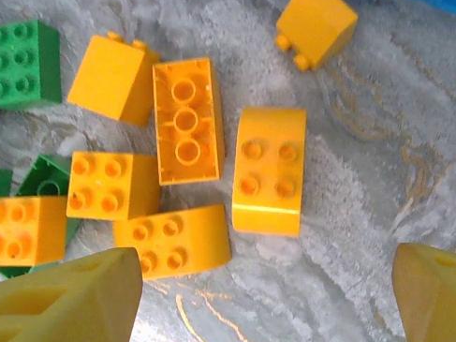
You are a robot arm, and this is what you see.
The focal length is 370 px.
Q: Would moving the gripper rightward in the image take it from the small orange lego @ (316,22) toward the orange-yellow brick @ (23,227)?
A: no
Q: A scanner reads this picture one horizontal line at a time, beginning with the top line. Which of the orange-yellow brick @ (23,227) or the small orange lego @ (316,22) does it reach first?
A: the small orange lego
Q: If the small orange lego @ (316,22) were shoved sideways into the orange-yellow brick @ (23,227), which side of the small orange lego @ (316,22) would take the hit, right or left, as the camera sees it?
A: left
